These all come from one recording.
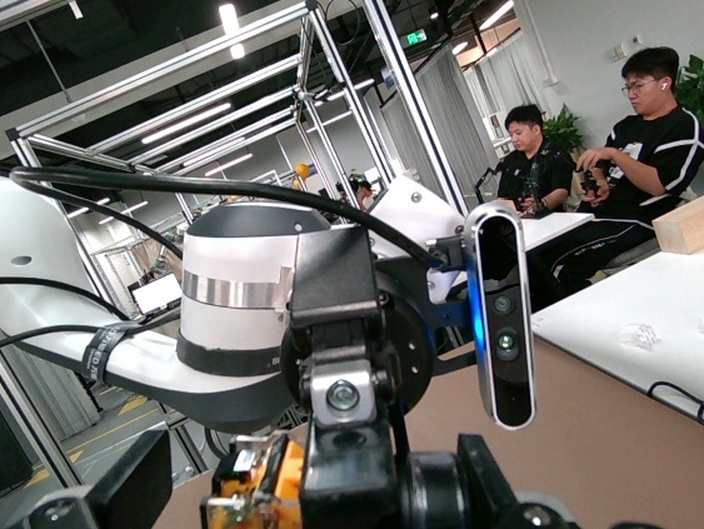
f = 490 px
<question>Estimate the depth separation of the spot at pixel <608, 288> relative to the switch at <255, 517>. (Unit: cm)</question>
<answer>111.7</answer>
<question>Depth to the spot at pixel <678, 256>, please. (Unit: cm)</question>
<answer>125.1</answer>
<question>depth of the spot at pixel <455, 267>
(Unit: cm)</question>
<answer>21.4</answer>
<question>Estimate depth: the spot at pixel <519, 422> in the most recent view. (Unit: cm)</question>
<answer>20.6</answer>
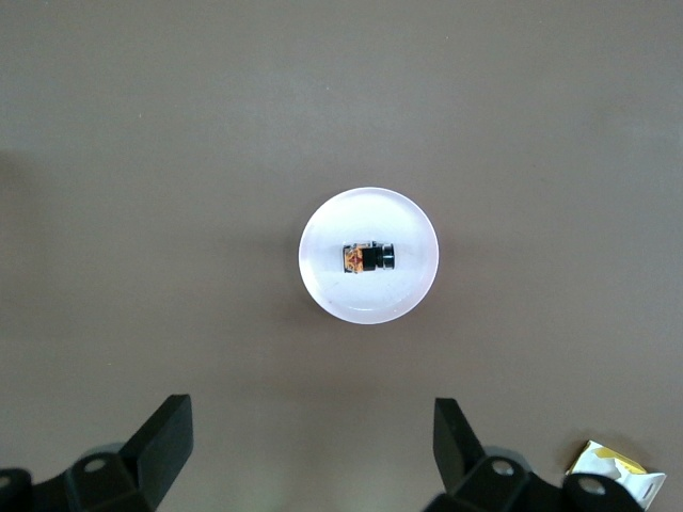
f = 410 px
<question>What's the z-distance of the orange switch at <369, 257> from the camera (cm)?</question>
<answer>53.5</answer>
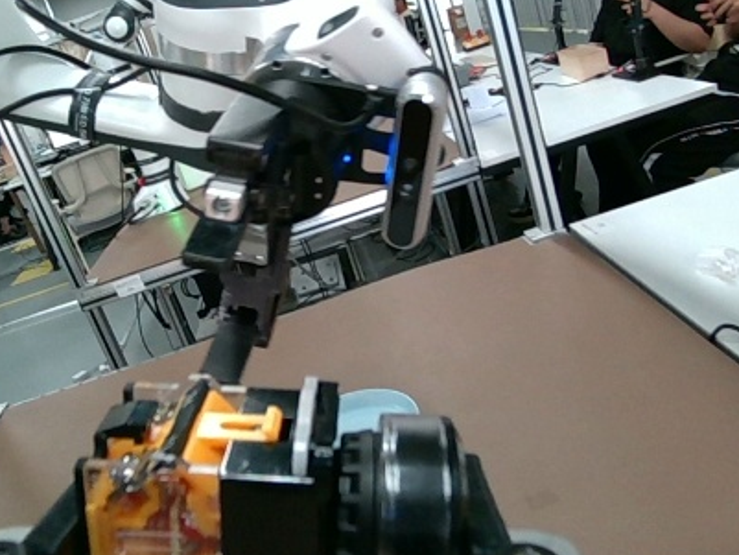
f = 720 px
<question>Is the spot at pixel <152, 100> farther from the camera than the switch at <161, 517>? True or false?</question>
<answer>True</answer>
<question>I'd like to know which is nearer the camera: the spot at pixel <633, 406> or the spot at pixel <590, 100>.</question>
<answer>spot at pixel <633, 406></answer>
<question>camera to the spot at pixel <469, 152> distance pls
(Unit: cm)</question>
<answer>199.2</answer>
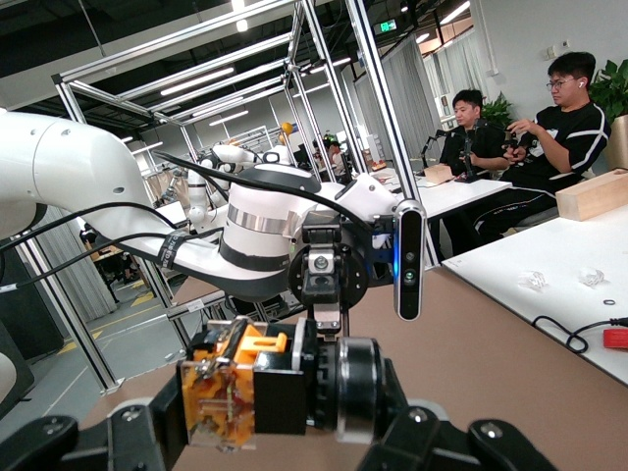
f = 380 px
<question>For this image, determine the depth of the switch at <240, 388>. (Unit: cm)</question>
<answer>12.1</answer>
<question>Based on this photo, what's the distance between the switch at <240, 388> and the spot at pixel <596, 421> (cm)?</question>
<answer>67.2</answer>
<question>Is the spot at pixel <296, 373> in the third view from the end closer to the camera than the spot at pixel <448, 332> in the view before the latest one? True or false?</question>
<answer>True</answer>
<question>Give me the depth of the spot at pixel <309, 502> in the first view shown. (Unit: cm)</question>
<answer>10.6</answer>
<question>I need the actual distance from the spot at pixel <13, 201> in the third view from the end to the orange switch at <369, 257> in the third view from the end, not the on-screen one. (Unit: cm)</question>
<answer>47.7</answer>
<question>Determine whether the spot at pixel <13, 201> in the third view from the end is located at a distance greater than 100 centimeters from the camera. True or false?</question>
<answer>False</answer>
